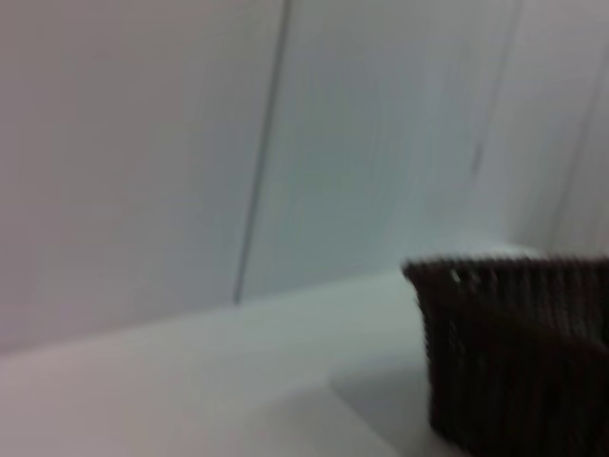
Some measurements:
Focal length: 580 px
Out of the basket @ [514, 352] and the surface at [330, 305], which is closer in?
The basket @ [514, 352]
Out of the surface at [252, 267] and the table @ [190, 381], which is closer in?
The table @ [190, 381]
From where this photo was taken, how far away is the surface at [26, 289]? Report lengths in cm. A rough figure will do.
Roughly 39 cm
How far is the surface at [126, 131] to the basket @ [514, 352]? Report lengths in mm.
Roughly 283 mm
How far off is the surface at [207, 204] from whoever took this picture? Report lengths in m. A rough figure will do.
Roughly 0.46 m
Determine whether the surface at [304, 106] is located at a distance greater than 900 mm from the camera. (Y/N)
N
